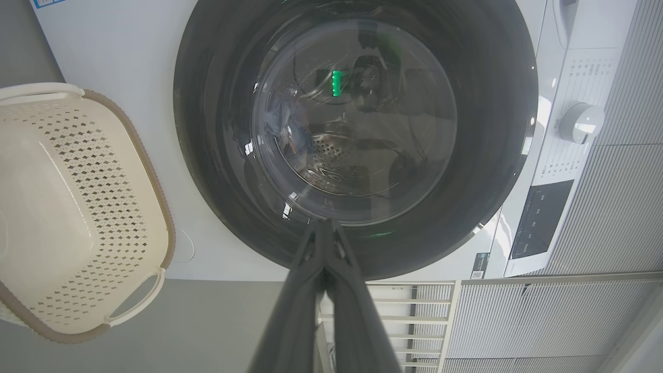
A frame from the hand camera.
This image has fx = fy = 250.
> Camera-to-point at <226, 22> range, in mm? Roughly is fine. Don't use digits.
Two hundred ninety-four millimetres.
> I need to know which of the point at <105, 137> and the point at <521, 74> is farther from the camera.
The point at <105, 137>.
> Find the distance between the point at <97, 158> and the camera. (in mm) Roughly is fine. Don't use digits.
Three hundred eighty-seven millimetres.
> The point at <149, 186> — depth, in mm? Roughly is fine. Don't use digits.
Four hundred fourteen millimetres.
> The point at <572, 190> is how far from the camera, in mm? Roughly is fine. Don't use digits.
Four hundred twelve millimetres.
